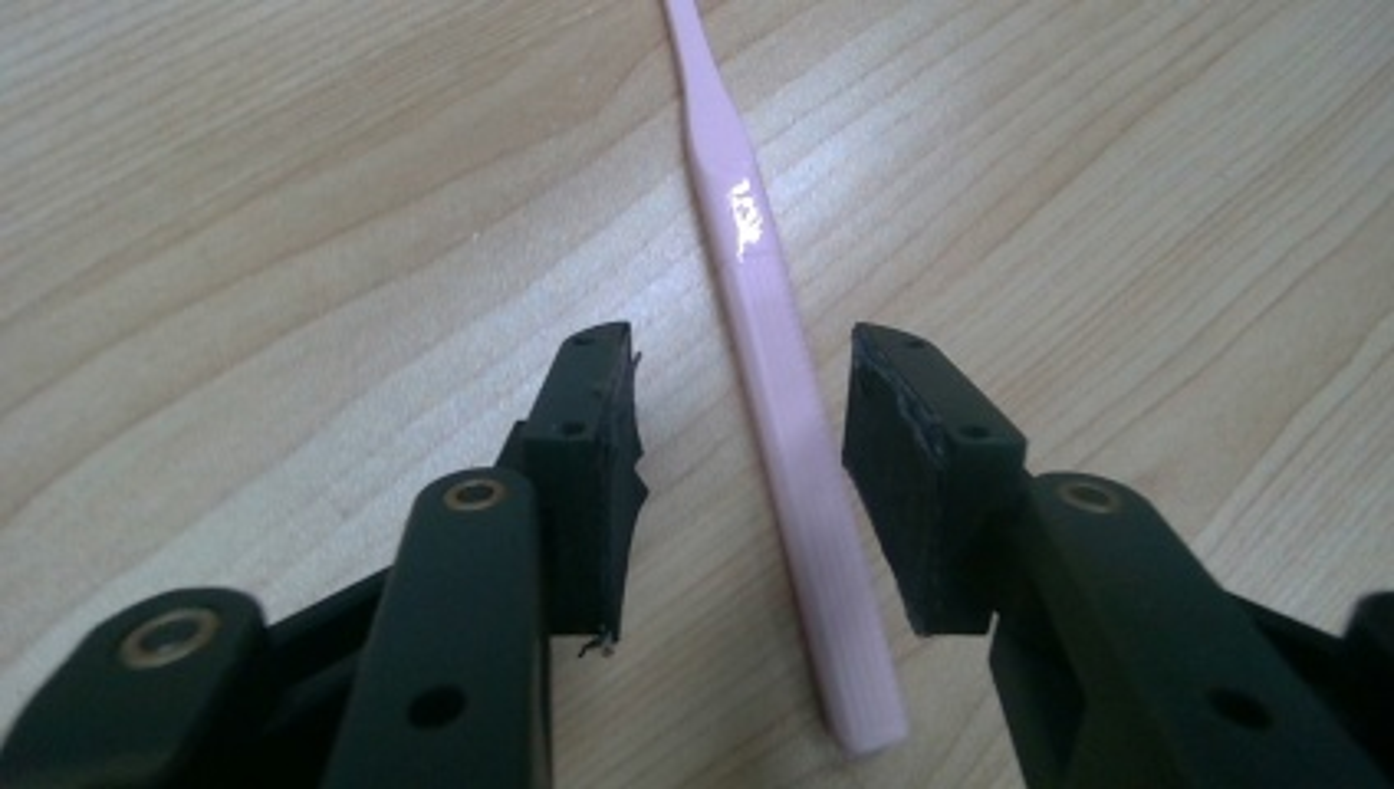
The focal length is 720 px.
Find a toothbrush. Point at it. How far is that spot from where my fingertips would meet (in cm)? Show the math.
Where the fingertips would meet: pixel (760, 407), depth ≈ 11.2 cm
Toothbrush: pixel (853, 669), depth ≈ 12.3 cm
Ahead = object depth - fingertip depth = 12.3 - 11.2 = 1.1 cm
Right of the fingertips ≈ 1.7 cm
Down from the fingertips ≈ 4.5 cm
Total distance = sqrt(ahead^2 + right^2 + down^2) = sqrt(1.1^2 + 1.7^2 + 4.5^2) = 4.9 cm
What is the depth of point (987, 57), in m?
0.160
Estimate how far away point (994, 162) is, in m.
0.154
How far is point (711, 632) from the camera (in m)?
0.124
